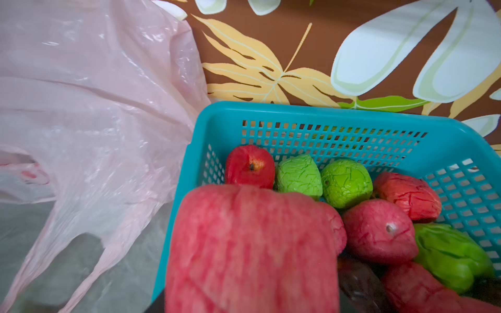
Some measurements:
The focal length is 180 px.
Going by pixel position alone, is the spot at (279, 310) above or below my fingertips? below
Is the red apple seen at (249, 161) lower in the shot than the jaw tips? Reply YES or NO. NO
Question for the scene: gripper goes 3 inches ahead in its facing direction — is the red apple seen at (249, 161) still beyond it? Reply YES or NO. YES
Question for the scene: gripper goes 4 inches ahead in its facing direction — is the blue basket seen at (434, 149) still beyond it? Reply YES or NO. YES
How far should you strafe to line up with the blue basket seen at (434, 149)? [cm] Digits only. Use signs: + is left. -25.7
